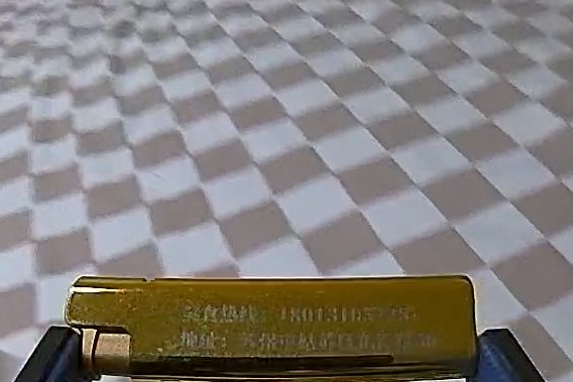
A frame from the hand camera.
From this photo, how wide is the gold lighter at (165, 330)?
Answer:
Roughly 1.8 centimetres.
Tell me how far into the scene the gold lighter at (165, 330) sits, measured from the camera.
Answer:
Roughly 10.7 centimetres.
